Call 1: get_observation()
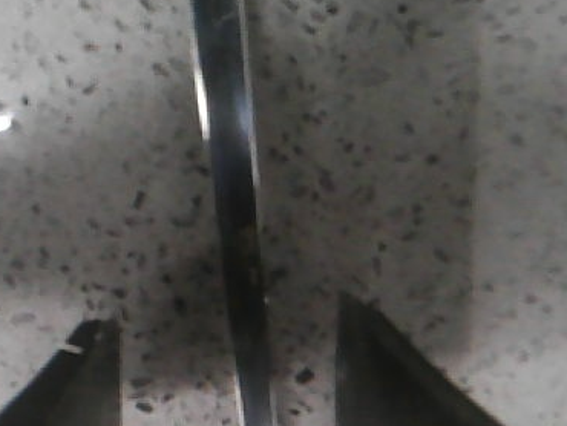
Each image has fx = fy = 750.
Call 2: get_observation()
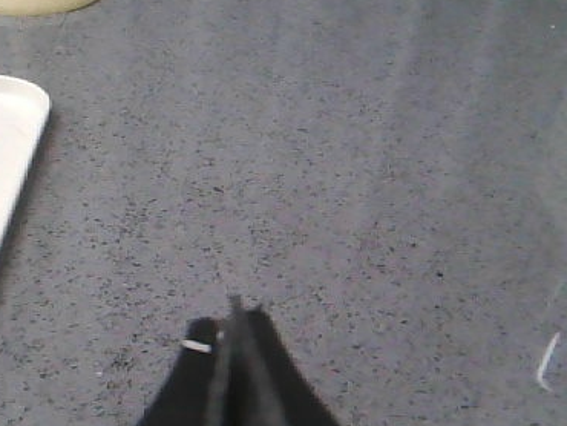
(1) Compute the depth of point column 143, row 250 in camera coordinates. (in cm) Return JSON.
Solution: {"answer_cm": 37.2}
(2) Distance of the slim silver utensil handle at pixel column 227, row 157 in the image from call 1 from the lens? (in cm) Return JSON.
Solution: {"answer_cm": 12.2}
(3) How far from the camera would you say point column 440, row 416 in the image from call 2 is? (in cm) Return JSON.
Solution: {"answer_cm": 32.3}
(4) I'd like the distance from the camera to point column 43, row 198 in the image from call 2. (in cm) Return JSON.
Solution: {"answer_cm": 39.3}
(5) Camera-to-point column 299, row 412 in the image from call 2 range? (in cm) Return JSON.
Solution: {"answer_cm": 8.6}
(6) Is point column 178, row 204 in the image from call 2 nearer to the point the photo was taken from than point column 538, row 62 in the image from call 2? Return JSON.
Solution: {"answer": true}
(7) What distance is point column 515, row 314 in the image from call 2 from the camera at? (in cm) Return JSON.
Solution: {"answer_cm": 37.9}
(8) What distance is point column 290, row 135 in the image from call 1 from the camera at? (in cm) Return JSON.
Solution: {"answer_cm": 12.4}
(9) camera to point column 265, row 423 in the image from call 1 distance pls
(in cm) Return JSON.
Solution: {"answer_cm": 14.2}
